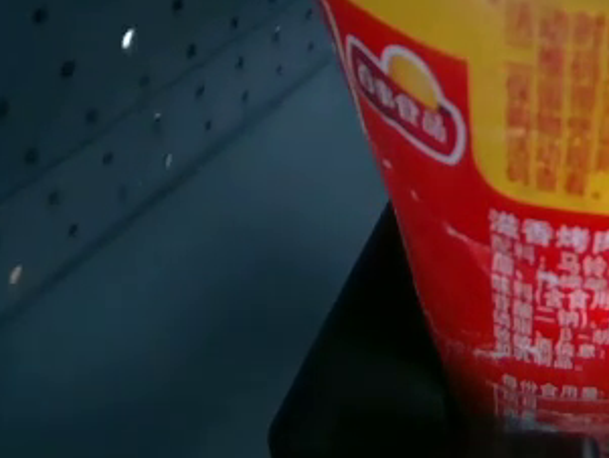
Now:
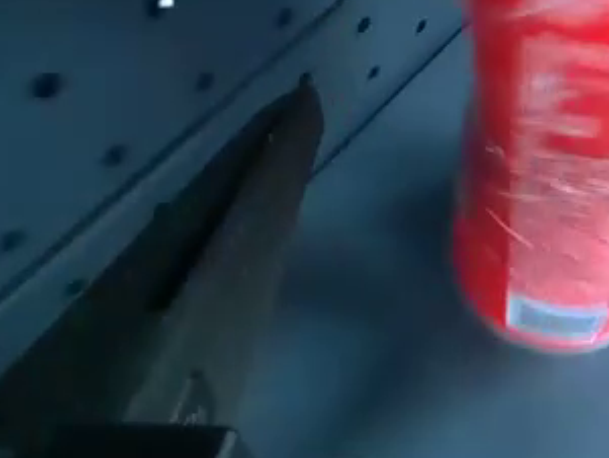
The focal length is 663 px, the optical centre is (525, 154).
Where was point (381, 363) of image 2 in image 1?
[194, 302]
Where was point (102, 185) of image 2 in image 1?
[10, 168]
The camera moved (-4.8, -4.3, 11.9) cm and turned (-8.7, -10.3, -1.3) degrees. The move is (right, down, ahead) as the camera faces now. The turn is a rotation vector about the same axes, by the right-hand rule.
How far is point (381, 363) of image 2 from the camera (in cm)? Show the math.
Same point in image 1: (194, 302)
Lens distortion: small
With the camera's turn undone = (194, 302) rotated by (8.7, 10.3, 1.3) degrees = (335, 187)
Parallax in y = 187 − 363 = -176 px
Pixels from centre = 187 − 154 = 33 px
Depth = (focal length × move down − pixels from centre × move ahead) / parallax = (663 × (-4.3) − 33 × 11.9) / (-176) = (-2850.9 − 392.7) / (-176) = -3243.6 / (-176) = 18.4 cm
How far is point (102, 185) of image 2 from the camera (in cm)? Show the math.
Same point in image 1: (10, 168)
Lens distortion: too large to triangulate
Depth by eye ≈ 14.2 cm
